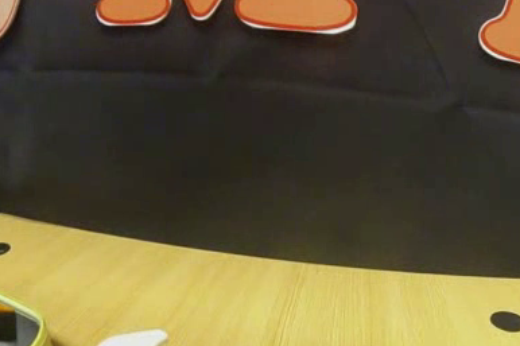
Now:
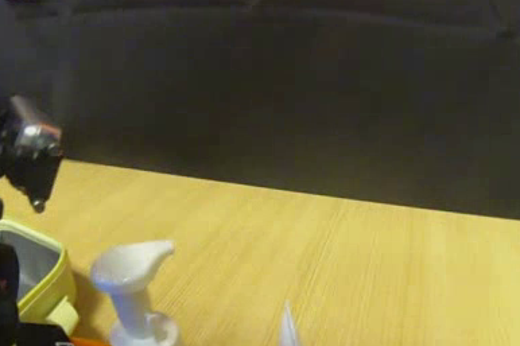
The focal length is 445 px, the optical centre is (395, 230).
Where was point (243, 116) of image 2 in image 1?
[202, 183]
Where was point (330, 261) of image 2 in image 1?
[295, 326]
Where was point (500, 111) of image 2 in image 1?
[450, 175]
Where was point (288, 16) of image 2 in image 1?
[248, 86]
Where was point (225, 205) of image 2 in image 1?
[187, 270]
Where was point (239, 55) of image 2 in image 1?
[198, 123]
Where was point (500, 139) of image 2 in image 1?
[450, 201]
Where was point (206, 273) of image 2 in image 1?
[178, 341]
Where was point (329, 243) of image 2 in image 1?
[292, 307]
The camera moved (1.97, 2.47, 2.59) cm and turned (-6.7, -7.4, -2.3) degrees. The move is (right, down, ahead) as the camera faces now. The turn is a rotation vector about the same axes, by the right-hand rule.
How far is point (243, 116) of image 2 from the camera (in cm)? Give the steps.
Match in image 1: (202, 183)
Lens distortion: too large to triangulate
Estimated depth ~ 56.2 cm
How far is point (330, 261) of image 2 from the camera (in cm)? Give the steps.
Match in image 1: (295, 326)
Lens distortion: too large to triangulate
Estimated depth ~ 51.2 cm
